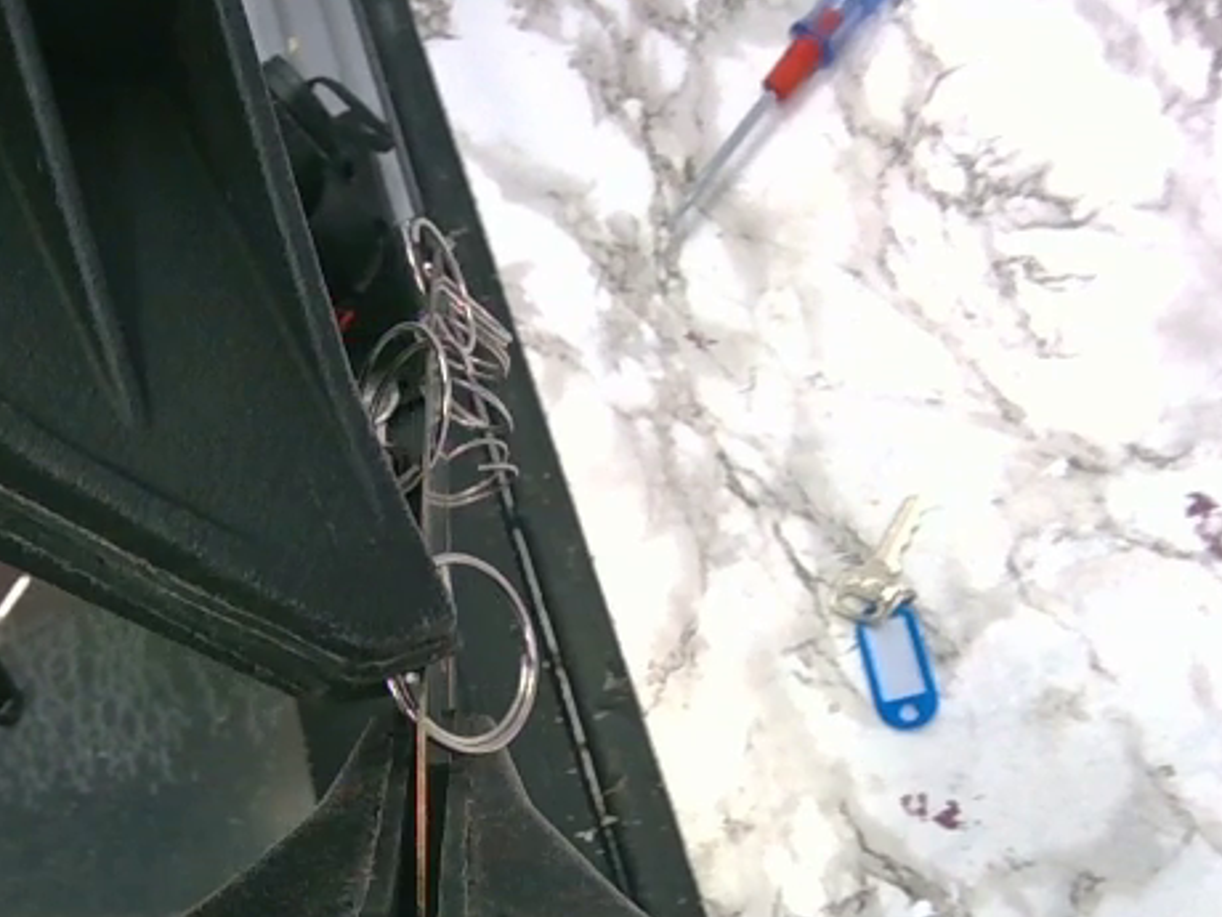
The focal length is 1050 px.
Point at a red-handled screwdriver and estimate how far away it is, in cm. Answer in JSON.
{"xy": [816, 27], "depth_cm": 44.8}
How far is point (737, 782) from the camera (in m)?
0.396
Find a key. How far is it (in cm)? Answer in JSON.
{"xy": [870, 591], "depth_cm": 39.3}
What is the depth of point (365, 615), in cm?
10.3
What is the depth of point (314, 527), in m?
0.104
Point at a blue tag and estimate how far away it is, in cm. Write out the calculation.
Pixel: (893, 647)
Opposite edges: (884, 620), (914, 727)
Apparent size = sqrt((914 - 884)**2 + (727 - 620)**2) = 111 px
True size ~ 4.1 cm
Distance = focal length * true size / apparent size = 1050 * 4.1 / 111 = 38.8 cm
